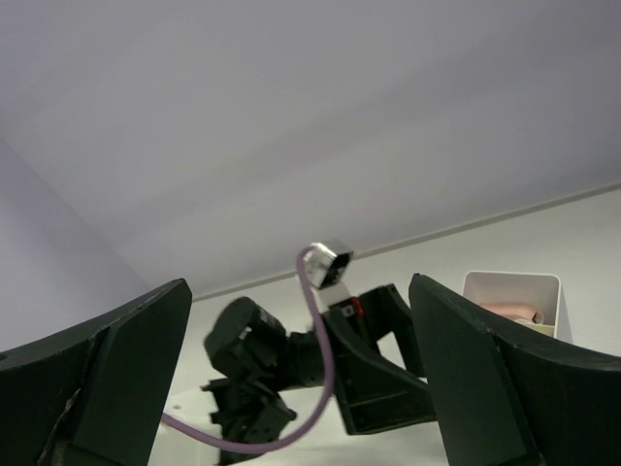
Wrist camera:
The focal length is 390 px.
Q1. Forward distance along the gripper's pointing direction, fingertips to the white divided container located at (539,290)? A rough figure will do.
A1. 5 inches

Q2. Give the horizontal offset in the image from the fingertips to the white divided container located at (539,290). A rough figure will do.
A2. 10 inches right

